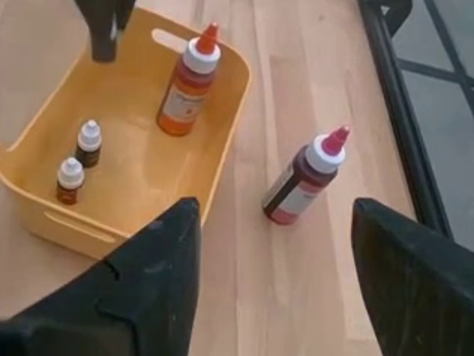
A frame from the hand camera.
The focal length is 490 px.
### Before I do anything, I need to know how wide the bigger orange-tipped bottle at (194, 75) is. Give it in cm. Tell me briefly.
About 3.2 centimetres, judging by the image.

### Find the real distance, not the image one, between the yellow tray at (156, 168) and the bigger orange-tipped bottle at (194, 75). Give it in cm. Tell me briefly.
8.8 centimetres

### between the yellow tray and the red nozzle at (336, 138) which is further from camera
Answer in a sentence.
I'd go with the yellow tray.

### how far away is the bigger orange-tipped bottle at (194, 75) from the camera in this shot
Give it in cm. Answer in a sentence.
It's about 39.1 centimetres away.

